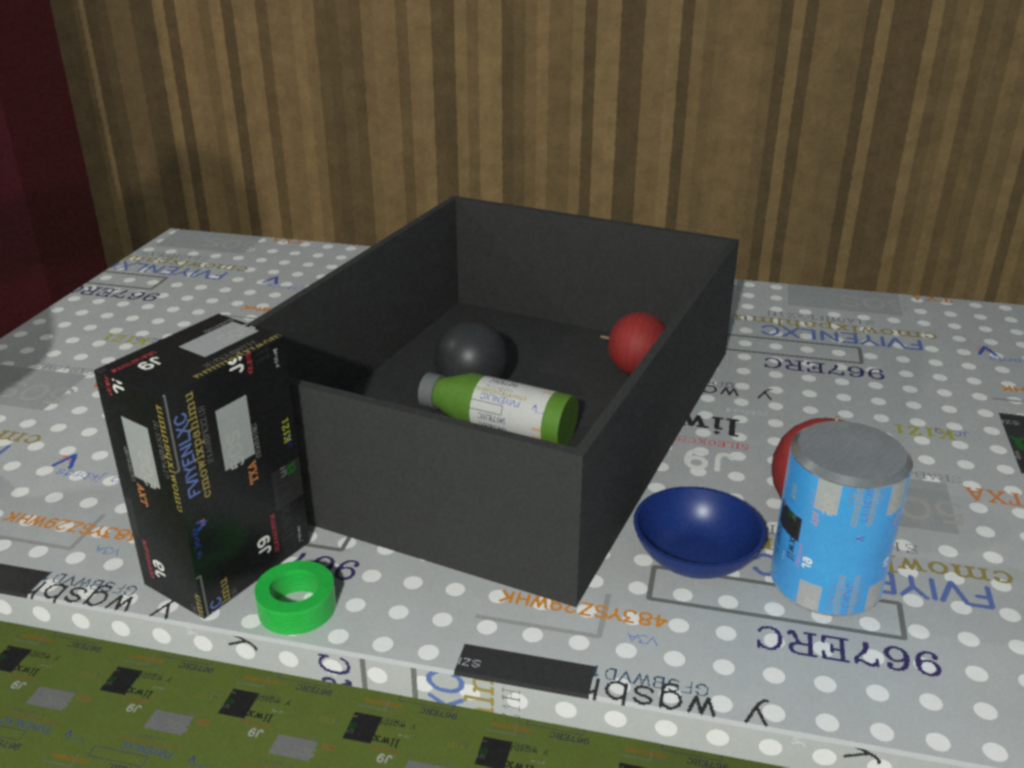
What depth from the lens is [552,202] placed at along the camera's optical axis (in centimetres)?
318.4

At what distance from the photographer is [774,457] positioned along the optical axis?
72.8cm

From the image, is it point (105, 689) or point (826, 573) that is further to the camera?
point (105, 689)

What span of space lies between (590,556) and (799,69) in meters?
2.63

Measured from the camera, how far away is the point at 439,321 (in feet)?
3.37

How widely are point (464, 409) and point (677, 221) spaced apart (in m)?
2.50

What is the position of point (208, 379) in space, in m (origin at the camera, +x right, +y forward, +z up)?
(-0.181, 0.586, 0.003)

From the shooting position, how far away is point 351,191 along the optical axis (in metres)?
3.21

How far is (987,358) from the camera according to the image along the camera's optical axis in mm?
960

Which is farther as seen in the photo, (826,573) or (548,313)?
(548,313)

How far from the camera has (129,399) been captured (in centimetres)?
57.9

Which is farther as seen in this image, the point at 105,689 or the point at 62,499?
the point at 105,689

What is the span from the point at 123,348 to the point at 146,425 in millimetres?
438

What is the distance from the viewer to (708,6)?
2.86m

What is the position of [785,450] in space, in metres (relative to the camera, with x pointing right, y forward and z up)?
(0.199, 0.715, -0.048)

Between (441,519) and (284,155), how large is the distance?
2.73 meters

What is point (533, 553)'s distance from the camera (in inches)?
25.43
